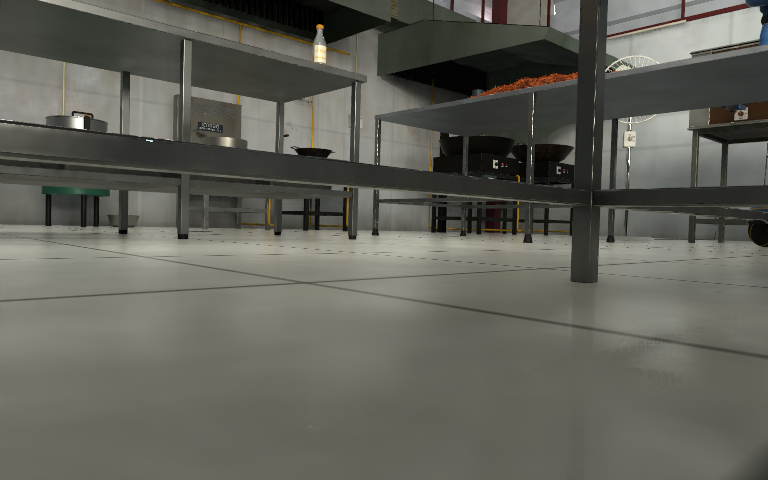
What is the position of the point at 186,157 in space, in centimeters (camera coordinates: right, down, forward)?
(-15.5, -6.5, 45.2)

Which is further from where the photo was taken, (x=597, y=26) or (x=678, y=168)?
(x=678, y=168)

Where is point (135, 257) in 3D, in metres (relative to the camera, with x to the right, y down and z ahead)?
(-0.520, 0.037, 1.203)

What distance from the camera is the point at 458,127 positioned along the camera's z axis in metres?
4.46

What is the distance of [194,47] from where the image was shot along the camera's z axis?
2.45 metres

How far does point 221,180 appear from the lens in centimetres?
261.0

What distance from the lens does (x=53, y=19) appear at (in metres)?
2.15

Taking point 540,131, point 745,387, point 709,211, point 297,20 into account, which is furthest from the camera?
point 540,131

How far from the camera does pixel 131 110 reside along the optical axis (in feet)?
17.26

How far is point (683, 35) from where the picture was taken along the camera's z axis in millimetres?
7121

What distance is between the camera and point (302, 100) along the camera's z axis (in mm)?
6474

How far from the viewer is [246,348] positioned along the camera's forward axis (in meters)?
0.37

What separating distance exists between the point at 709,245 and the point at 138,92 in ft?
16.01

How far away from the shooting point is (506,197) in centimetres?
74.3

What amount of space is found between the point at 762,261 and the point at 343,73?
6.461 feet

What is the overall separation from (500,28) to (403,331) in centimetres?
597.9

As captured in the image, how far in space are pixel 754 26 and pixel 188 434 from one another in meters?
8.06

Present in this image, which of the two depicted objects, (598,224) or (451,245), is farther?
(451,245)

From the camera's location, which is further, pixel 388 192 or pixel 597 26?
pixel 388 192

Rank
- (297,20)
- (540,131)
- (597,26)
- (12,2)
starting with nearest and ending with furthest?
(597,26)
(12,2)
(297,20)
(540,131)

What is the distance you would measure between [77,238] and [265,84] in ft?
4.42

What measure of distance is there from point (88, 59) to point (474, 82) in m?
6.60

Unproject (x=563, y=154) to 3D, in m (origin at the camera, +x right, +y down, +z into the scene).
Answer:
(2.270, -1.081, 7.268)
